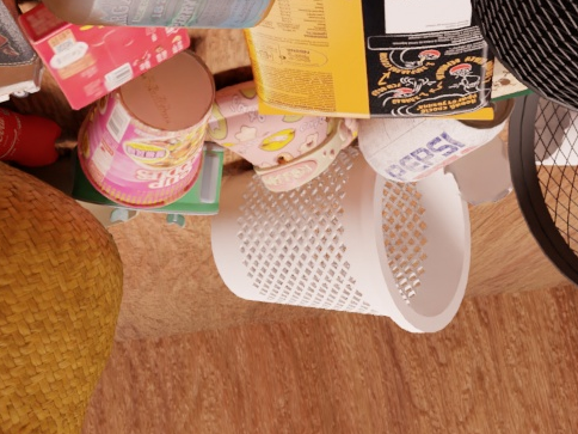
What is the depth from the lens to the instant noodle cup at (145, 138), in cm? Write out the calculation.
Opposite edges: (163, 61), (163, 206)
Actual size parallel to the image plane ≈ 10.4 cm
Apparent size = 206 - 61 = 145 px
Focal length ≈ 1100 px
Distance = focal length · actual size / apparent size = 1100 · 10.4 / 145 = 78.9 cm
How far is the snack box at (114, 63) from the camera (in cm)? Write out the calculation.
Opposite edges: (66, 100), (187, 30)
Actual size parallel to the image plane ≈ 8.4 cm
Apparent size = √((187 - 66)² + (100 - 30)²) = 140 px
Distance = focal length · actual size / apparent size = 1100 · 8.4 / 140 = 66.0 cm
